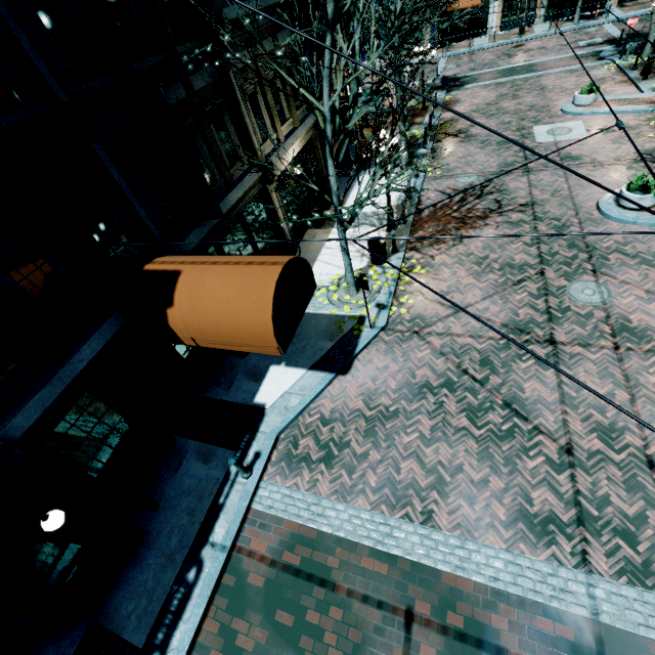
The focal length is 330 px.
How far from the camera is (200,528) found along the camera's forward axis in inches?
283

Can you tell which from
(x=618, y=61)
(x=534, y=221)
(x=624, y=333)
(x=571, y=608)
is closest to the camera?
(x=571, y=608)

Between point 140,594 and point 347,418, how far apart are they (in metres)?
5.53

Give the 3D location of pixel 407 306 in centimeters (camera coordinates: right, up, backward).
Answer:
(256, 67, -1043)

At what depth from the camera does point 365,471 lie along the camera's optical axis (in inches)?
289

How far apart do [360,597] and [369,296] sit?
306 inches

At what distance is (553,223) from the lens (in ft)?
37.8

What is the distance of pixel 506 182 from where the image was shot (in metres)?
14.0

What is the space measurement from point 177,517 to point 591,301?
11.9 meters

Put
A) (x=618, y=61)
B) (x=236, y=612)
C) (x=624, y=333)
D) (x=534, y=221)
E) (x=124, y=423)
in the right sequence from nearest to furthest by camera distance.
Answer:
(x=236, y=612) < (x=124, y=423) < (x=624, y=333) < (x=534, y=221) < (x=618, y=61)

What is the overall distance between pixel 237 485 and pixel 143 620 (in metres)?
2.76

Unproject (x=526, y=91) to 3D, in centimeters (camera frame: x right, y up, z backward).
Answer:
(1243, 1473, -2045)

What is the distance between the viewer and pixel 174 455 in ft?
28.0

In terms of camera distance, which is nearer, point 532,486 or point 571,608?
point 571,608

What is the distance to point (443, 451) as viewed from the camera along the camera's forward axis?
7234 mm

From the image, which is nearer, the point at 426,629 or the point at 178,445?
the point at 426,629

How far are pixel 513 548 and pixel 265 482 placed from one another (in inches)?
201

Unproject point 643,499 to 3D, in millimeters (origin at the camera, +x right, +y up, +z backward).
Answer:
(5694, -3110, -5906)

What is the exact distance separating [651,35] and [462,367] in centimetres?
2541

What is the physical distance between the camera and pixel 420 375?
8.66 meters

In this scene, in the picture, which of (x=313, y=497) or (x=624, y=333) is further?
(x=624, y=333)

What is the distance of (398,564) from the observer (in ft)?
19.9

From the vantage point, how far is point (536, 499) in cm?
626
